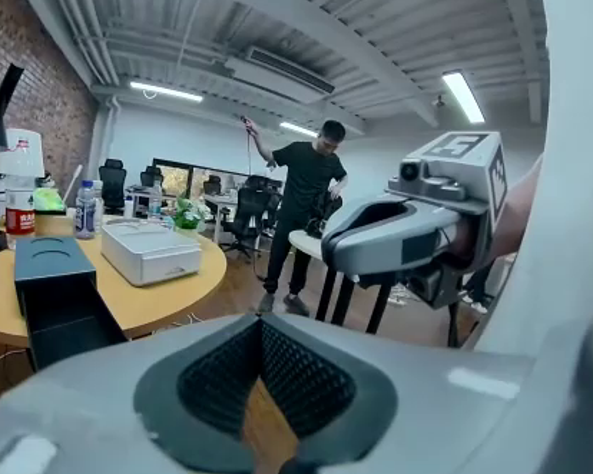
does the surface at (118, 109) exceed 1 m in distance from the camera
yep
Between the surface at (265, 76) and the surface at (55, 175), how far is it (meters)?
3.09 m
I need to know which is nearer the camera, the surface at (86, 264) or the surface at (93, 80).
the surface at (86, 264)
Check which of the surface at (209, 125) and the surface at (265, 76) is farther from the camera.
the surface at (209, 125)
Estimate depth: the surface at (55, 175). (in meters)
1.59 m
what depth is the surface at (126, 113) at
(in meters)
2.64 m
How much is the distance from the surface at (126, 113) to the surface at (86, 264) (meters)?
4.10 m
